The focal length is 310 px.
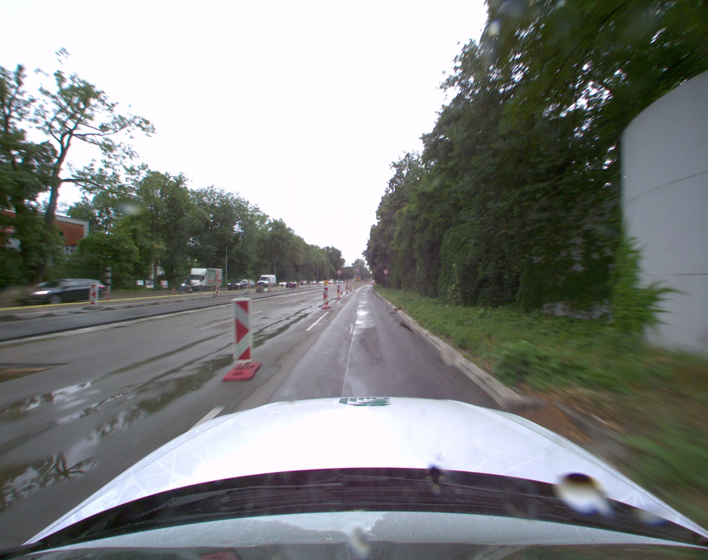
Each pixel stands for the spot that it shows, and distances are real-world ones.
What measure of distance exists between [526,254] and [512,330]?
3.18 meters

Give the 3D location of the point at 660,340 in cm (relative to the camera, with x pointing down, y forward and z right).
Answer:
(102, 522, 529)

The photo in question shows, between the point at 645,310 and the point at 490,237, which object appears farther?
the point at 490,237

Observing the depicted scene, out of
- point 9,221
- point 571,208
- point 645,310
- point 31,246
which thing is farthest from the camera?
point 31,246

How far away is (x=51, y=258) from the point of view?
25349 millimetres

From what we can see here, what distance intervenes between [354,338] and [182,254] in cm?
4601

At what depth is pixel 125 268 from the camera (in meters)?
30.6

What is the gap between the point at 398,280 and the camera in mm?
40872

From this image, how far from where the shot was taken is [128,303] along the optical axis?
1946cm

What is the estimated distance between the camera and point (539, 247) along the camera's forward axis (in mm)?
9438

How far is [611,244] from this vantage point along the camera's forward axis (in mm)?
7214

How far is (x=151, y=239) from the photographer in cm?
3781

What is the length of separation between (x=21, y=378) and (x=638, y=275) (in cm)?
1082

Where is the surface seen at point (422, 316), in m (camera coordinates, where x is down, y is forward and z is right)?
(1.27, 10.85, 2.42)

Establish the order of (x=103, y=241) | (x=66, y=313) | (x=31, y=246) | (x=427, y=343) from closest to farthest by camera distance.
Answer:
1. (x=427, y=343)
2. (x=66, y=313)
3. (x=31, y=246)
4. (x=103, y=241)

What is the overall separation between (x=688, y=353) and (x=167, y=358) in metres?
8.95

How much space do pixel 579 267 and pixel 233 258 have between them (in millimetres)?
54715

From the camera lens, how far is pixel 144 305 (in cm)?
1805

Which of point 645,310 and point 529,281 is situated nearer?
point 645,310

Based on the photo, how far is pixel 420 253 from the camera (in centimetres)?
2047

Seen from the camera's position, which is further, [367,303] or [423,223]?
[367,303]

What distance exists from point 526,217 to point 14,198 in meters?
29.6

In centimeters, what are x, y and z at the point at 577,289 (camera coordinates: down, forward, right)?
(34, 1081, 797)
